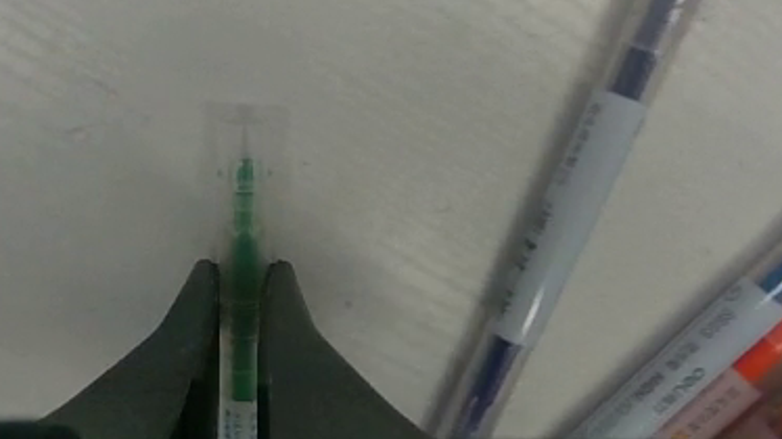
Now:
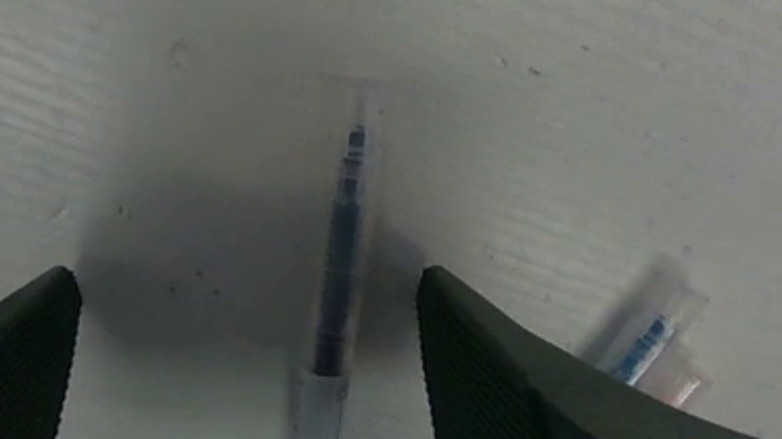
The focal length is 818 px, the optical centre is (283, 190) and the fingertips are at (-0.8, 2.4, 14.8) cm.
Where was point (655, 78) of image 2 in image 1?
out of view
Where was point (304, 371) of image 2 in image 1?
[601, 92]
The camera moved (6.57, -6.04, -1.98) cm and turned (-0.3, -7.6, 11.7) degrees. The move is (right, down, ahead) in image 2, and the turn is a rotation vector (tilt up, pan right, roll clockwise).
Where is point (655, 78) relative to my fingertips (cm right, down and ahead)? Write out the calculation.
In image 1: out of view, so can't triangulate
Depth by eye ≈ 13.8 cm
Right of the camera = (x - centre x) × depth / focal length = (655 - 283) × 13.8 / 818 = 6.3 cm
Down from the camera = (y - centre y) × depth / focal length = (78 - 190) × 13.8 / 818 = -1.9 cm
Offset = (right, down, depth) - fingertips = (6.3, -1.9, 13.8) - (-0.8, 2.4, 14.8) = (7.1, -4.3, -1.0) cm
Is that point where the fingertips would close? no
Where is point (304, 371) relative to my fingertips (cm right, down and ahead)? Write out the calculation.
In image 1: (601, 92)
Lens distortion: small
Corrected for the turn = (601, 92) rotated by (0.3, 7.6, -11.7) degrees = (704, 4)
Disparity in x = 704 - 304 = 400 px
Pixels from centre = 704 - 283 = 421 px
Depth = (focal length × move right - pixels from centre × move ahead) / disparity = (818 × 6.57 - 421 × (-1.98)) / 400 = (5374.26 - (-833.58)) / 400 = 6207.84 / 400 = 15.5 cm
Right of the camera = (x - centre x) × depth / focal length = (304 - 283) × 15.5 / 818 = 0.4 cm
Down from the camera = (y - centre y) × depth / focal length = (371 - 190) × 15.5 / 818 = 3.4 cm
Offset = (right, down, depth) - fingertips = (0.4, 3.4, 15.5) - (-0.8, 2.4, 14.8) = (1.2, 1.0, 0.7) cm
Is that point where the fingertips would close? maybe
